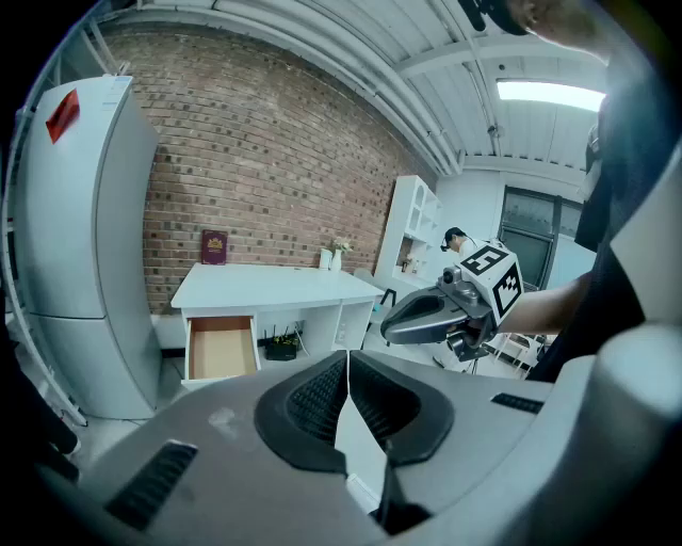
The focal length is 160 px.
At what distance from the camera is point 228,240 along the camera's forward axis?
967mm

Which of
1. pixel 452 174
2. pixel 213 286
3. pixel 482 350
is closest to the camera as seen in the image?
pixel 482 350

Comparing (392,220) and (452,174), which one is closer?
(392,220)

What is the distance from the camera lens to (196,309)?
507 millimetres

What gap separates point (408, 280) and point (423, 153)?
194.7cm

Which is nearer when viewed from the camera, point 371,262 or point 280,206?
point 280,206

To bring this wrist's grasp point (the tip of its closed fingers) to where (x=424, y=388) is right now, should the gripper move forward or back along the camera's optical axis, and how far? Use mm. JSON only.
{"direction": "back", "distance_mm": 57}

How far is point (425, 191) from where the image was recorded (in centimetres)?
170.6

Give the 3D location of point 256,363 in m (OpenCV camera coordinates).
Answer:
(-0.388, 0.398, 0.607)

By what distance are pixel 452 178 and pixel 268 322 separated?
11.115 ft

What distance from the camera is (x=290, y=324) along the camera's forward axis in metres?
1.363

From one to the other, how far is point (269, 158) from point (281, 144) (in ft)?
0.494

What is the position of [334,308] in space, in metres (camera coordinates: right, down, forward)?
(-0.071, 0.242, 1.066)

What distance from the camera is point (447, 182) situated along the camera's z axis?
2.344m

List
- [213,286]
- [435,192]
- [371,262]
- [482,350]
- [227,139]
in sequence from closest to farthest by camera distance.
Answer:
1. [482,350]
2. [213,286]
3. [227,139]
4. [371,262]
5. [435,192]

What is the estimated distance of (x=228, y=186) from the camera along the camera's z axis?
0.858 metres

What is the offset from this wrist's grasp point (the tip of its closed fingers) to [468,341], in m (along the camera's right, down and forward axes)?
(0.152, 0.036, 0.060)

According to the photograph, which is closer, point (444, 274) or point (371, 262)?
point (444, 274)

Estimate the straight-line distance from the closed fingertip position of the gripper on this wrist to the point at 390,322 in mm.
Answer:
104

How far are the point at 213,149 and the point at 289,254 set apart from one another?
938 mm

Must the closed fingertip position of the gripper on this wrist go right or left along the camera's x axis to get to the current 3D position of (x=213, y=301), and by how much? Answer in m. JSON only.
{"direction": "left", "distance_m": 0.534}

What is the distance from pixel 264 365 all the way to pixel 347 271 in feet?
3.921

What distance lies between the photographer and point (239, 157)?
0.832m

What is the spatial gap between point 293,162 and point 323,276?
920 millimetres

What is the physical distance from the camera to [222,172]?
802 mm

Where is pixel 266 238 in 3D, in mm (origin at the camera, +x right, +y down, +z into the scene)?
(-584, -258, 1136)

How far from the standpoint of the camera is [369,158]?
4.846 ft
